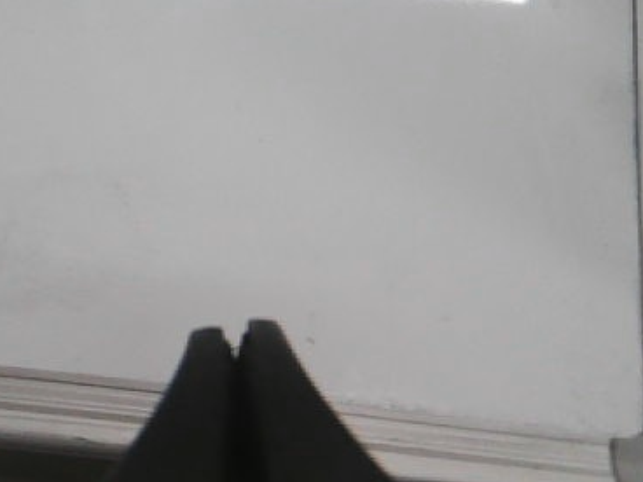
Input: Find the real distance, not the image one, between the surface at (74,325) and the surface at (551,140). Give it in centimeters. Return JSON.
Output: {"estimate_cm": 15.5}
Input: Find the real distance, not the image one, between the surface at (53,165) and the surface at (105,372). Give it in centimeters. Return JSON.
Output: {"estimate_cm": 6.4}
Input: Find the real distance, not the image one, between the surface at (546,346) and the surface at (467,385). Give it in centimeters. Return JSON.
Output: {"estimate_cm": 2.6}
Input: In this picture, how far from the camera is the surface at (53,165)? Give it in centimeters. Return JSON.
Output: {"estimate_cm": 25.2}
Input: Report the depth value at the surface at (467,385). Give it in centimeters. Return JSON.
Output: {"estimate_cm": 25.5}
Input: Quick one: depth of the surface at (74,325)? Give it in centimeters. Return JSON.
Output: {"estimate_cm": 24.5}
